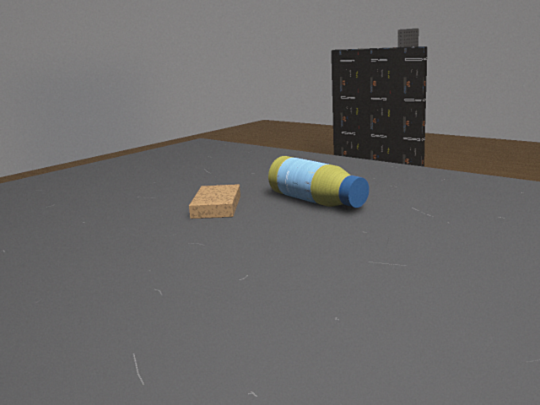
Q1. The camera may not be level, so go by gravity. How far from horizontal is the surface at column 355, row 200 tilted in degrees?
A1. 89 deg

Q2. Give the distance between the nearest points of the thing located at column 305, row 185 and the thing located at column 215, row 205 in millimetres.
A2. 34mm

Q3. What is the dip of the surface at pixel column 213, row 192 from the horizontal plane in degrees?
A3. 0 deg

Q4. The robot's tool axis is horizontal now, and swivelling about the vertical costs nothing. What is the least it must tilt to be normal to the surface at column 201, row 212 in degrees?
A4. 0 deg

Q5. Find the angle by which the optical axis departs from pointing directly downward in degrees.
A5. 73 deg

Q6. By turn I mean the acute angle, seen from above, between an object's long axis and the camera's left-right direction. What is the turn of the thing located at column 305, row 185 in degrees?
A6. 50 deg

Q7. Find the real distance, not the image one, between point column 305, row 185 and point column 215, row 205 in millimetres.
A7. 94mm

